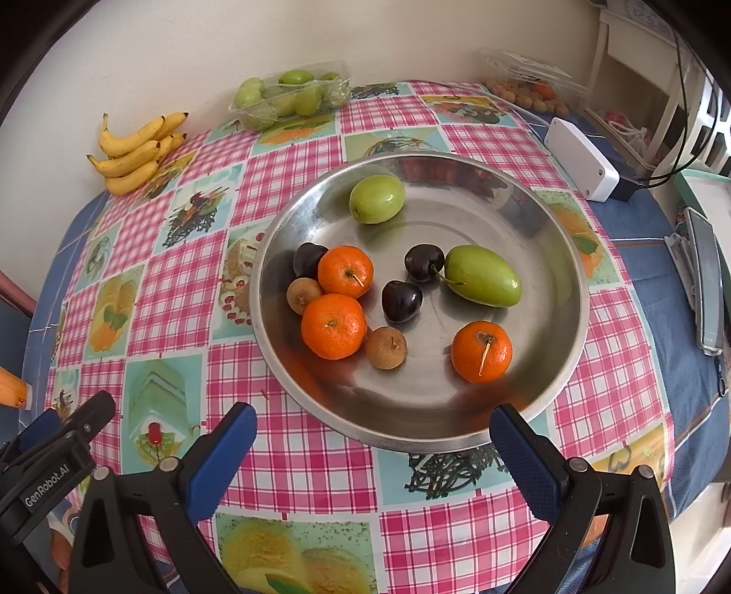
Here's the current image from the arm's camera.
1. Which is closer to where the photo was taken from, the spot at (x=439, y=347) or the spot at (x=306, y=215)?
the spot at (x=439, y=347)
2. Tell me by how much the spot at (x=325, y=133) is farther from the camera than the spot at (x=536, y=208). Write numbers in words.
eleven centimetres
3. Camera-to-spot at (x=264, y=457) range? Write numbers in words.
sixteen centimetres
